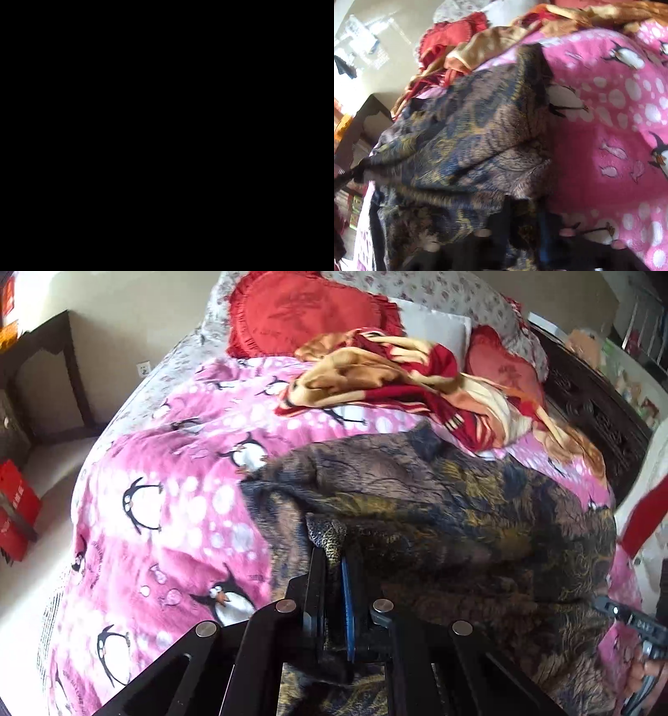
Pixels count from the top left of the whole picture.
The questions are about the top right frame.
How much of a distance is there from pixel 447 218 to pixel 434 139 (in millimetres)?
94

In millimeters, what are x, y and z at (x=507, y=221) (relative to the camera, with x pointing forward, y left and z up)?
(81, -3, -46)

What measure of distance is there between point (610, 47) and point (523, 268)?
248mm

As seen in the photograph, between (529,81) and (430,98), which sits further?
(430,98)

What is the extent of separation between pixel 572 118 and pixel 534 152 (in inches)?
2.04

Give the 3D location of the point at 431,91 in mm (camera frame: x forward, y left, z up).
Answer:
(360, 162, 106)

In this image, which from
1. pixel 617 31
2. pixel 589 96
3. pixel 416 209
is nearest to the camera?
pixel 589 96

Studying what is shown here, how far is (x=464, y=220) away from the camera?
5.75 inches

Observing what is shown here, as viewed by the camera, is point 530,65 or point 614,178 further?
point 530,65

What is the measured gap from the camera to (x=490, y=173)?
0.13 metres

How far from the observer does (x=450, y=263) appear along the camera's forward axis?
0.197ft

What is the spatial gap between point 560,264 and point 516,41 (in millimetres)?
348

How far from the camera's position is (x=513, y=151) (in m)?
0.12

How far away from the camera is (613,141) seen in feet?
0.38

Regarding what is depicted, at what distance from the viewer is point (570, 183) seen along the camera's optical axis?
0.384 feet

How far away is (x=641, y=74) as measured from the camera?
0.420 feet

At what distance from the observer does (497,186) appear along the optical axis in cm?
12.1
